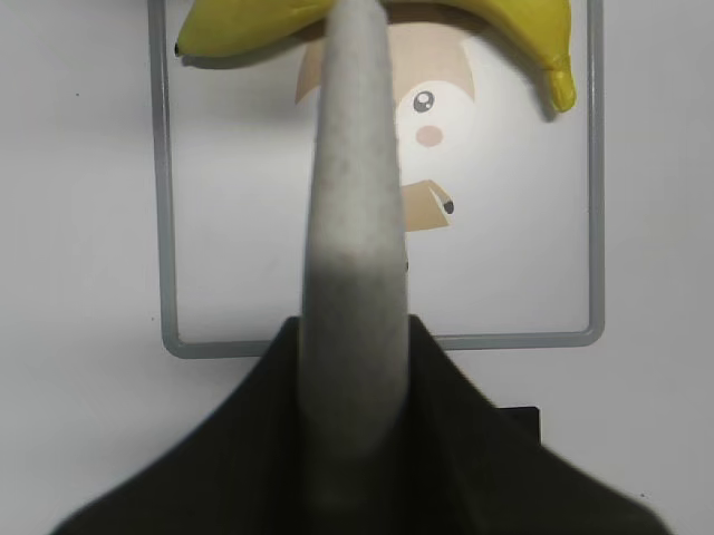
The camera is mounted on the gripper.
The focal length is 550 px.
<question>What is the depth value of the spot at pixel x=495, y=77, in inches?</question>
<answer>10.6 in</answer>
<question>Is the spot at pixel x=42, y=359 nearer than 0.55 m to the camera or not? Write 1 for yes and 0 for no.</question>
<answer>1</answer>
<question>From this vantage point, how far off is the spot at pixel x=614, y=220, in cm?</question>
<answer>27.6 cm</answer>
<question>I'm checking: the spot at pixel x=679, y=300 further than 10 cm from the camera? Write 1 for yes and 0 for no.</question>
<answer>1</answer>
